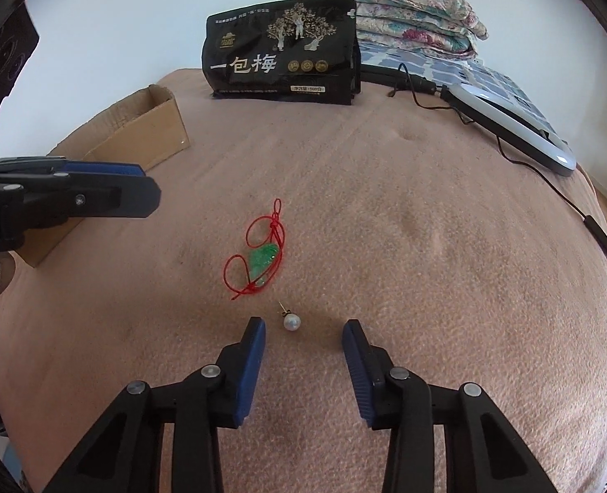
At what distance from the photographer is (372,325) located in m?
0.124

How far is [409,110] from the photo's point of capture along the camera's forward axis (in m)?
0.286

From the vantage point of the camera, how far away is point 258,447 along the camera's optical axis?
91 mm

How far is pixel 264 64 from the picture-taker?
0.936 feet

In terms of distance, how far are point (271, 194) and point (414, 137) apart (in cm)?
17.1

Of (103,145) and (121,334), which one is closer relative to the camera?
(121,334)

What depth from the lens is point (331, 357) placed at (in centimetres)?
11.6

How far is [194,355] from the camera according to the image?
11.9 centimetres

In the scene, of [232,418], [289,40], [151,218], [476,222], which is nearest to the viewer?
[232,418]

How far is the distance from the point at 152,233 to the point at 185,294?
0.228 feet

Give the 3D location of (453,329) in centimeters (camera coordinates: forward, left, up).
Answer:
(11.8, -8.3, -4.5)

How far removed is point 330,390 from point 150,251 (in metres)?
0.153

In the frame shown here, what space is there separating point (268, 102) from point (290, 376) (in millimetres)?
333

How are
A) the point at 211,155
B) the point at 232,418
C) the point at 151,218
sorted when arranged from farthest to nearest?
the point at 211,155, the point at 151,218, the point at 232,418

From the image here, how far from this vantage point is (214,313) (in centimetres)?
13.3

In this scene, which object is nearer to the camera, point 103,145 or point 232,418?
point 232,418

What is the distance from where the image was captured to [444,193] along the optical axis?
183 millimetres

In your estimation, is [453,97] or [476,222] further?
[453,97]

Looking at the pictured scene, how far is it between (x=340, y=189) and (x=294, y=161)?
0.054 meters

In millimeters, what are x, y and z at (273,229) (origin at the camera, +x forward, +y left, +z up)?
(164, 20, 11)

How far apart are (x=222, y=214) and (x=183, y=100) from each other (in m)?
0.336

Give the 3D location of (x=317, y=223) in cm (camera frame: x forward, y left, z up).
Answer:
(16.8, -1.0, 1.5)

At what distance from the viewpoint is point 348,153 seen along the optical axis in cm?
21.8
